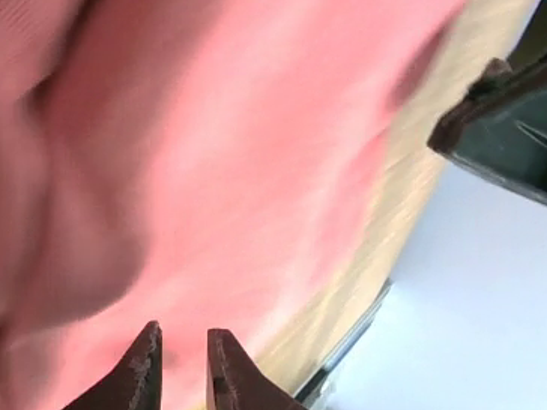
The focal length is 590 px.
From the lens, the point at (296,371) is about 562 mm away.
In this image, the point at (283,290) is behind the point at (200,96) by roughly 116 mm.
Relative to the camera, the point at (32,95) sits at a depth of 109 mm.
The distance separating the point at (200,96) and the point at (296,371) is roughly 467 mm.
